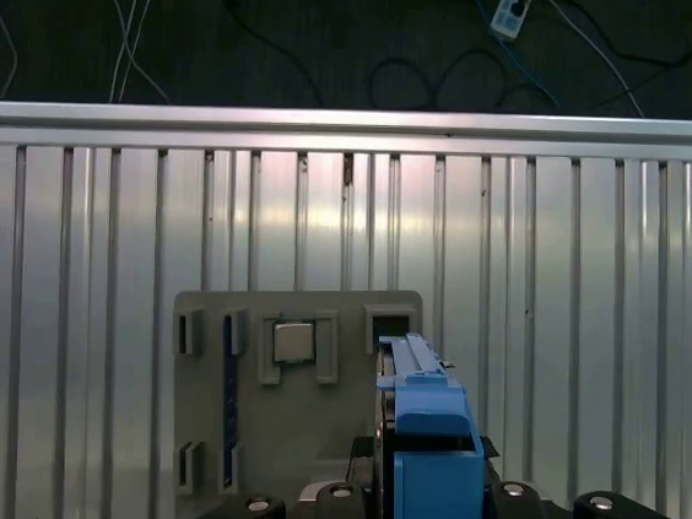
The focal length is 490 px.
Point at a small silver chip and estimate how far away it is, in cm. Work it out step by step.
Position in the image: (293, 340)
Opposite edges: (274, 342), (313, 342)
Apparent size = 313 - 274 = 39 px
True size ≈ 3.2 cm
Depth = focal length × true size / apparent size = 490 × 3.2 / 39 = 40.2 cm
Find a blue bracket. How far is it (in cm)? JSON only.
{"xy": [430, 455], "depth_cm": 11.0}
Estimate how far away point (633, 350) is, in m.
0.424
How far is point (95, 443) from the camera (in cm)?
40.7
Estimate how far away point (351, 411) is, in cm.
40.6
